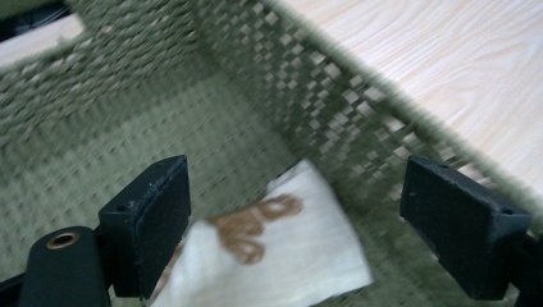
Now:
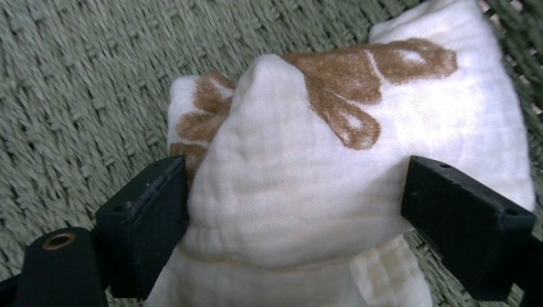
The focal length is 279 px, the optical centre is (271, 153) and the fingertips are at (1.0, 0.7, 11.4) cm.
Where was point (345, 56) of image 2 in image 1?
[241, 213]
